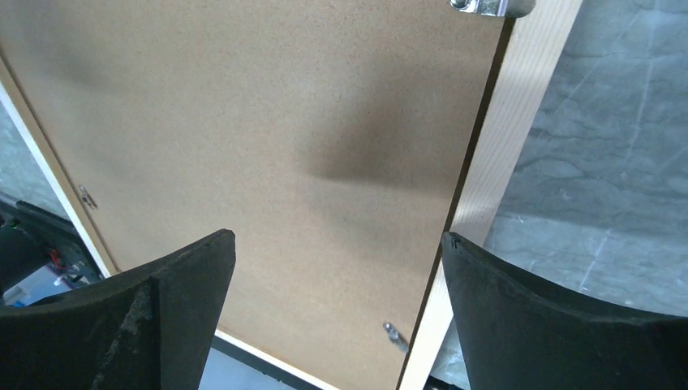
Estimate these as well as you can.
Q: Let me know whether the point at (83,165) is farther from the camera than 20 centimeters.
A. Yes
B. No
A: A.
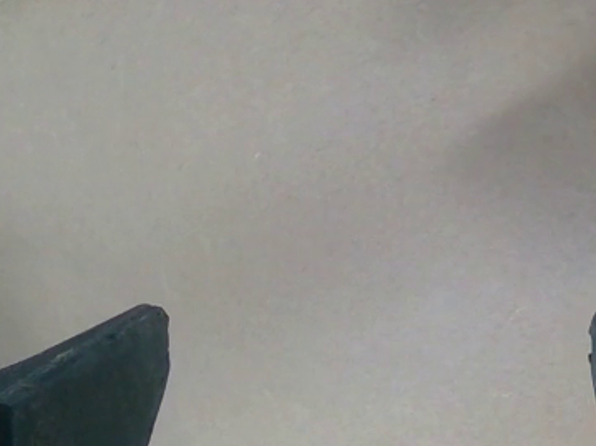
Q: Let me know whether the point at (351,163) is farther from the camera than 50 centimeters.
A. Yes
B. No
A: B.
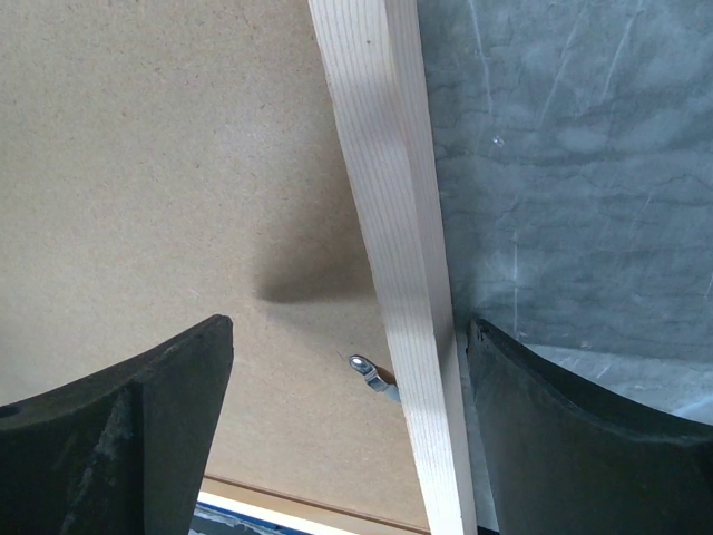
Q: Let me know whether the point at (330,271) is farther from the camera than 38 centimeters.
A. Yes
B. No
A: B.
